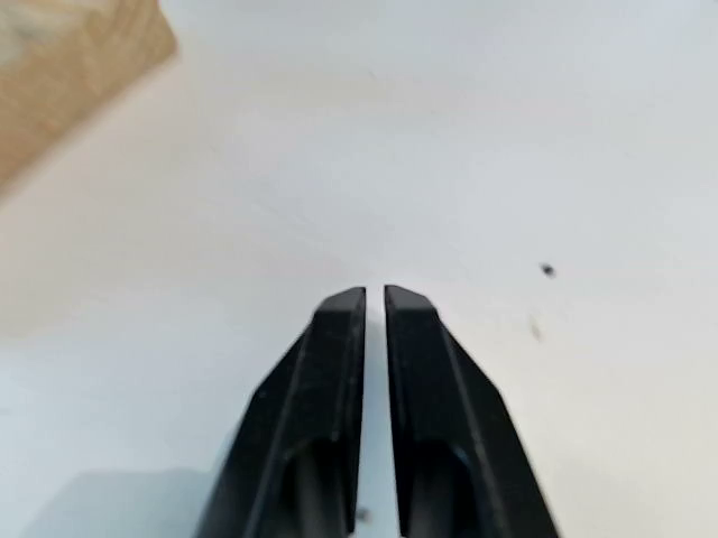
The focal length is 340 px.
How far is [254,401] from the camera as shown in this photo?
63 millimetres

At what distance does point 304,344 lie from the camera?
69 millimetres

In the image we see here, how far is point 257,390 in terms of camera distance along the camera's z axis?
0.213 ft

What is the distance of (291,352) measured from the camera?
69 millimetres

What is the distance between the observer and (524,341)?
0.361 feet
